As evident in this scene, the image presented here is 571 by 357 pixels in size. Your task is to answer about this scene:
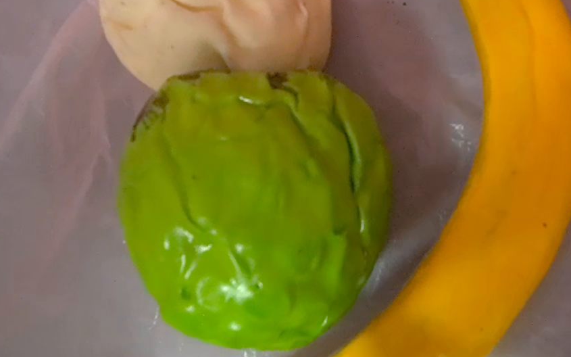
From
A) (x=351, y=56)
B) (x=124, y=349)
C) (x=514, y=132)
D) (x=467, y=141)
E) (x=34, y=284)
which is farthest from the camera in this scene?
(x=34, y=284)

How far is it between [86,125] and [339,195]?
0.157 m

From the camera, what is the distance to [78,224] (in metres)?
0.236

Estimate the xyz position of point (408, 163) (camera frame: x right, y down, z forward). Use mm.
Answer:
(42, -5, 148)

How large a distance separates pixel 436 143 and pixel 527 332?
0.201ft

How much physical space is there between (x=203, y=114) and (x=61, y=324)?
16.5cm

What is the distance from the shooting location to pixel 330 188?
0.114m

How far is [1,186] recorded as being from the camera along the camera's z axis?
267 millimetres

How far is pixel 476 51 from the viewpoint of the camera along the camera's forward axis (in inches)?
4.83

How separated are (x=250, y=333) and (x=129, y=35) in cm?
8.7

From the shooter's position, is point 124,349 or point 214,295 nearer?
point 214,295

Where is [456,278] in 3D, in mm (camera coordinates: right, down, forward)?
(45, 25, 115)

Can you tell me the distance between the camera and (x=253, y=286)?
0.373 feet

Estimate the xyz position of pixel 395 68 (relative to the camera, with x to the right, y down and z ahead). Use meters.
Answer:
(0.038, -0.035, 0.150)

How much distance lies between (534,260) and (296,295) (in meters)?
0.061

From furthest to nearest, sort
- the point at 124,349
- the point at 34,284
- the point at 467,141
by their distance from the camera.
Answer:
the point at 34,284 > the point at 124,349 > the point at 467,141

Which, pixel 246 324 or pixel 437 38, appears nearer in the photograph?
pixel 246 324

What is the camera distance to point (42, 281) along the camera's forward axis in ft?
0.819

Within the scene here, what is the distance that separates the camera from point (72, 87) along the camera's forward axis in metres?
0.239

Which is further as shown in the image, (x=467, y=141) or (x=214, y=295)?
(x=467, y=141)

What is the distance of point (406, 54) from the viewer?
0.147m

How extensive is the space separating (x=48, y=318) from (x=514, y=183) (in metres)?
0.221

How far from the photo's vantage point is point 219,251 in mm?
114
